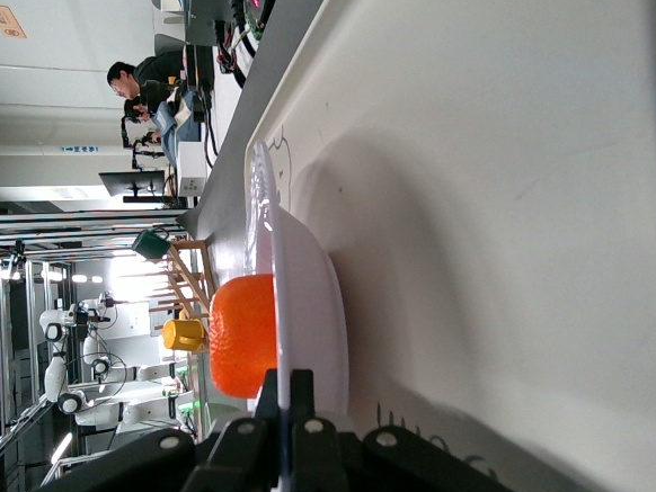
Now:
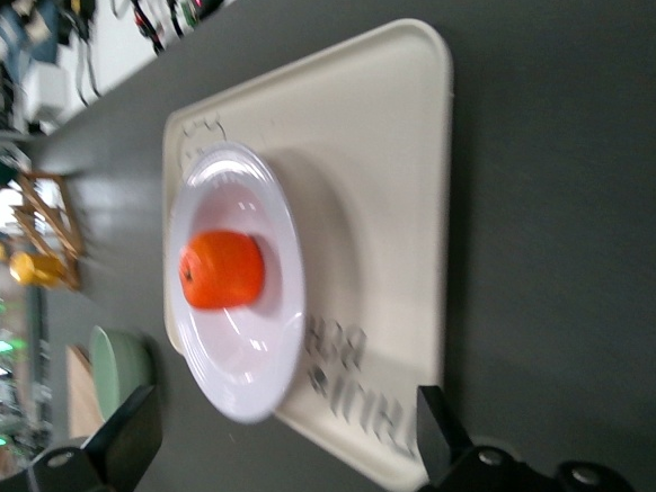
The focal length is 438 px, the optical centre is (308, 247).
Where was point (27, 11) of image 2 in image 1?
[173, 99]
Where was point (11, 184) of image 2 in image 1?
[166, 255]
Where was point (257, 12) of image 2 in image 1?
out of view
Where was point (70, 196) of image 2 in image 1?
[210, 261]
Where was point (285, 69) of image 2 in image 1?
[325, 15]
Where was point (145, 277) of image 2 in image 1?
hidden
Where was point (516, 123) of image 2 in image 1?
out of view
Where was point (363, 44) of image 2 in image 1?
out of view
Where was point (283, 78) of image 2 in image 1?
[328, 34]
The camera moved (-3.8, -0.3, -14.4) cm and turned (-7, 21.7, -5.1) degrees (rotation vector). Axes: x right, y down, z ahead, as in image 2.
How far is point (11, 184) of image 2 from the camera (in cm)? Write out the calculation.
Match in image 1: (166, 255)
Lens distortion: small
With the camera's turn undone = (166, 255) rotated by (7, -21.7, 5.1) degrees = (-55, 172)
Disparity in x = -55 − 11 = -66 px
Pixels from centre = -55 − 308 = -363 px
Depth = (focal length × move right − pixels from centre × move ahead) ÷ disparity = (438 × (-3.8) − (-363) × (-14.4)) ÷ (-66) = (-1664.4 − 5227.2) ÷ (-66) = -6891.6 ÷ (-66) = 104.4 cm
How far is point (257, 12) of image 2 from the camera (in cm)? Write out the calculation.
Match in image 1: out of view, so can't triangulate
Depth by eye ≈ 37.3 cm
